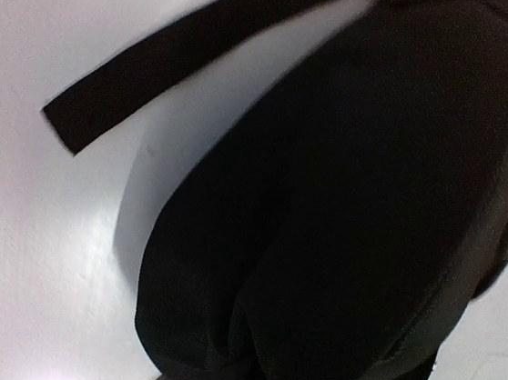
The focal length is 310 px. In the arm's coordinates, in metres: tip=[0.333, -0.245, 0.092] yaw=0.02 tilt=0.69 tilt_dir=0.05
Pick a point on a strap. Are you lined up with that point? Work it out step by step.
Strap: at (178, 50)
Spot straight below the gripper: (177, 239)
Offset right in the image: about 0.012 m
Offset up in the image: about 0.095 m
Image right, in the arm's axes = (cos(yaw), sin(yaw)) = (cos(0.02), sin(0.02)) = (1.000, 0.020)
Image up, in the arm's axes = (-sin(yaw), cos(yaw)) = (-0.020, 1.000)
Move = offset right * image right + offset up * image up = 0.012 * (1.000, 0.020) + 0.095 * (-0.020, 1.000) = (0.010, 0.095) m
New position = tip + move = (0.333, -0.245) + (0.010, 0.095) = (0.343, -0.150) m
Length of the move = sqrt(0.010^2 + 0.095^2) = 0.096 m
Lined up (within 0.02 m)? 0.096 >= 0.02, so no
